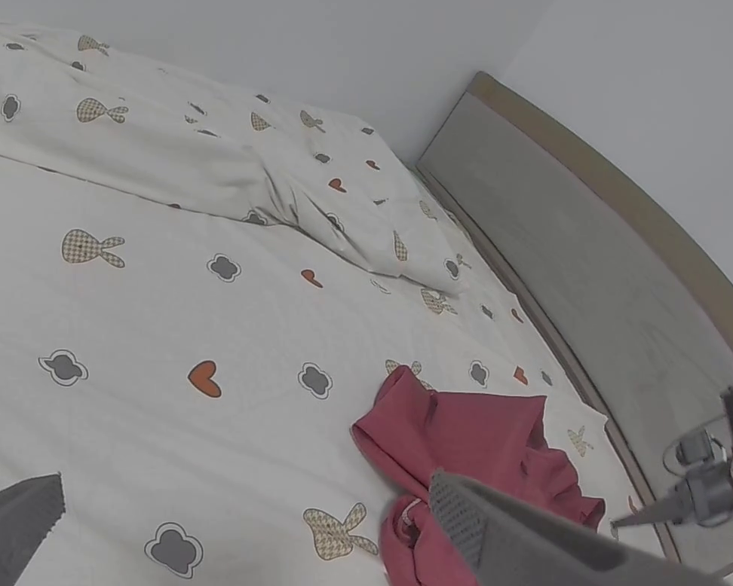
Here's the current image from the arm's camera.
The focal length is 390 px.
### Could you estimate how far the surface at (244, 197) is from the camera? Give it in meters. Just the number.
0.602

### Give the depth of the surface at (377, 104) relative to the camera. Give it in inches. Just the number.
47.7

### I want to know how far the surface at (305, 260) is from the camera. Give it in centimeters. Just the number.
63.1

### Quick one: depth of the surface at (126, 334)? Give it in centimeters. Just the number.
34.9

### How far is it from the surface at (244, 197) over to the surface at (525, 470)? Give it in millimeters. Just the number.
563

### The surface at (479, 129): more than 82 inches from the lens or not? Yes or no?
No.

